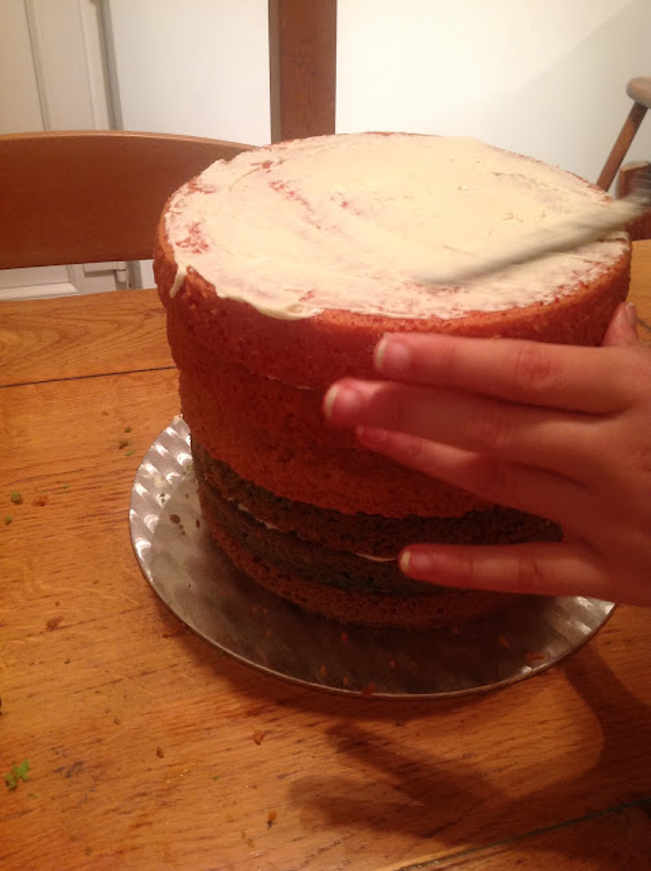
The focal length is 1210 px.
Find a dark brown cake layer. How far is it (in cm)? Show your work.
Position in the image: (367, 526)
Endpoints: (198, 477), (557, 536)
Apparent span = sqrt((557 - 198)^2 + (536 - 477)^2) = 364 px
Physical span: about 17.7 cm
Distance from the camera = focal length * physical span / apparent span = 1210 * 17.7 / 364 = 58.8 cm
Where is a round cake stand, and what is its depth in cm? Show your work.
Position in the image: (326, 638)
Endpoints: (134, 545), (554, 663)
Apparent span = sqrt((554 - 134)^2 + (663 - 545)^2) = 436 px
Physical span: about 22.7 cm
Distance from the camera = focal length * physical span / apparent span = 1210 * 22.7 / 436 = 63.0 cm
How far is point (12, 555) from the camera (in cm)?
67.3
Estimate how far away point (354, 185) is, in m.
0.62
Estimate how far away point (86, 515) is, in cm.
70.4
